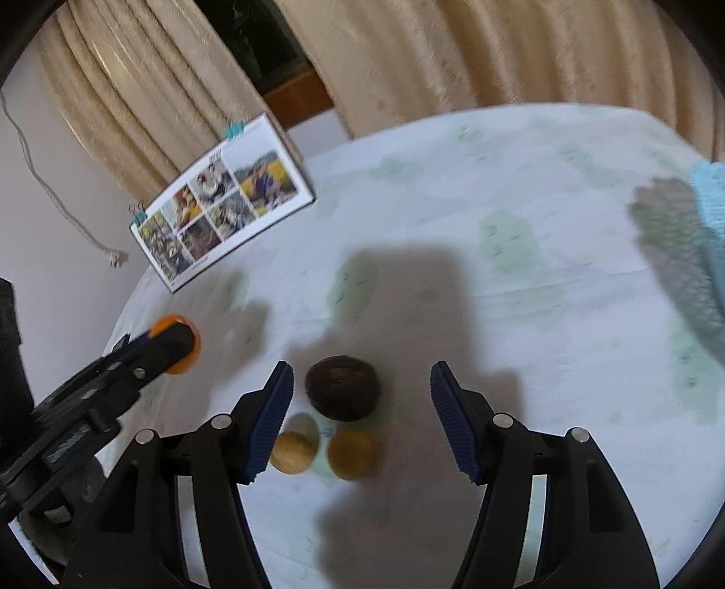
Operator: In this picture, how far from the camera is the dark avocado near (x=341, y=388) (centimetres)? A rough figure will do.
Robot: 13cm.
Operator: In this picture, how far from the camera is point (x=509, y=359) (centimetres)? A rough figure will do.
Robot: 13cm.
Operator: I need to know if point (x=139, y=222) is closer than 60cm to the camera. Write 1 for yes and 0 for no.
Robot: 1
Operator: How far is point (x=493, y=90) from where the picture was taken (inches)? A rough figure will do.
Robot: 16in.
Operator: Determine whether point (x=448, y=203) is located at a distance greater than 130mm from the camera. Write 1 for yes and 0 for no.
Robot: 1
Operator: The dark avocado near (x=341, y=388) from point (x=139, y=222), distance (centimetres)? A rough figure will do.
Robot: 43cm.
